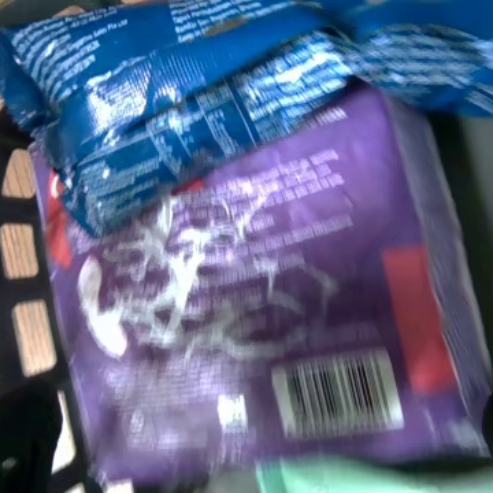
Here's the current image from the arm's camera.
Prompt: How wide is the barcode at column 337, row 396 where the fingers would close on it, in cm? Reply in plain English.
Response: The true width of the barcode at column 337, row 396 is 2.1 centimeters.

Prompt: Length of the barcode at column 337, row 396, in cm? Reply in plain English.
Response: The longest visible dimension of the barcode at column 337, row 396 is 3.2 centimeters.

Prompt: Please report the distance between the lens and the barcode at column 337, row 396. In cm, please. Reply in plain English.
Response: The barcode at column 337, row 396 lies at roughly 11.7 centimeters from the camera.

